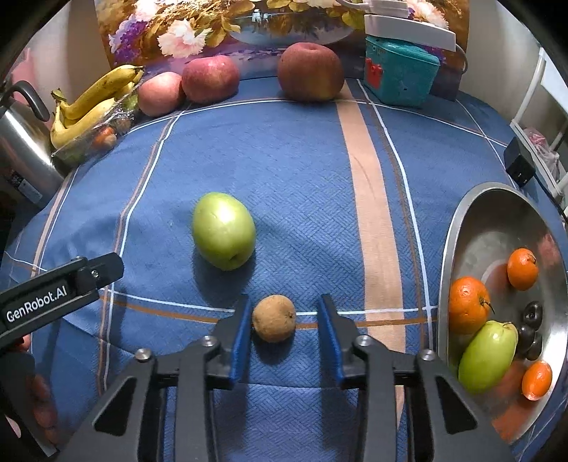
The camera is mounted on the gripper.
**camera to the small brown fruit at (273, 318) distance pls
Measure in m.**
0.105

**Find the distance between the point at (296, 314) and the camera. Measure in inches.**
4.8

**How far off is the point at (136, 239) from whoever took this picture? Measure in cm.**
15.4

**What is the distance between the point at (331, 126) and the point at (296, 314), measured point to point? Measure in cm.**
16.8

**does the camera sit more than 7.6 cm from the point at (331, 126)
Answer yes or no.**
yes

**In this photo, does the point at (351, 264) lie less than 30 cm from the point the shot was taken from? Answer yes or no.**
yes

